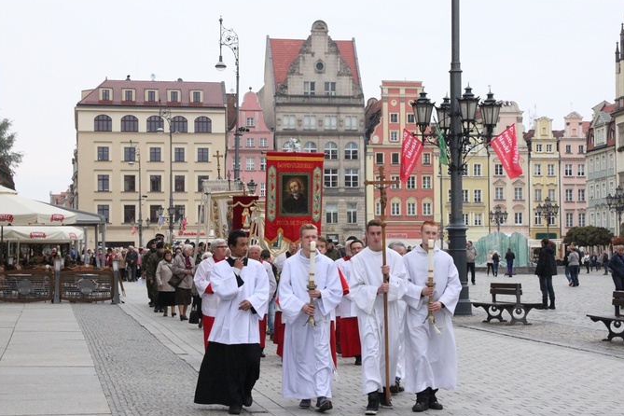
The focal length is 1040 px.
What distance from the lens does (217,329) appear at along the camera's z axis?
1003 cm

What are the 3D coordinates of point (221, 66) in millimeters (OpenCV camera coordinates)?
(-3382, -5282, 38867)

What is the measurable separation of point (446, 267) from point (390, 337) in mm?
898

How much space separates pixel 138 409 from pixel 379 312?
2521 millimetres

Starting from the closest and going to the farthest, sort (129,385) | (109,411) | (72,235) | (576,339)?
(109,411), (129,385), (576,339), (72,235)

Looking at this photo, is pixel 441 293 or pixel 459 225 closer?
pixel 441 293

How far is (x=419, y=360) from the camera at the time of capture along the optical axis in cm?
1008

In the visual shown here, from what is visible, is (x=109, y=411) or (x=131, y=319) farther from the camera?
(x=131, y=319)

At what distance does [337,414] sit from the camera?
32.4 feet

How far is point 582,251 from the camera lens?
7625 cm

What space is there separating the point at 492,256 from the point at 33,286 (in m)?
33.2

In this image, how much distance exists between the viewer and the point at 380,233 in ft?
34.2

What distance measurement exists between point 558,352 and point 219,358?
24.4 ft

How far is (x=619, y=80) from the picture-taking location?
260ft

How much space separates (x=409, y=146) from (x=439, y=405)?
808 inches

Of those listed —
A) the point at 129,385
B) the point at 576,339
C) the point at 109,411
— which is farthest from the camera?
the point at 576,339

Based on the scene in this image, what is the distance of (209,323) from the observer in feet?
44.5

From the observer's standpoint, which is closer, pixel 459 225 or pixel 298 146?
pixel 459 225

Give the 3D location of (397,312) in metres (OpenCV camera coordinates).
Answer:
(0.86, 1.06, 10.47)

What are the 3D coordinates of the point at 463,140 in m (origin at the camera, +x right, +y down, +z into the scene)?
(3.37, -1.51, 23.21)

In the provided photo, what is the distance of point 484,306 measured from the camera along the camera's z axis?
21.7 metres

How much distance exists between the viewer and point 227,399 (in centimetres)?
984

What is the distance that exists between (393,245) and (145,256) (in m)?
19.1
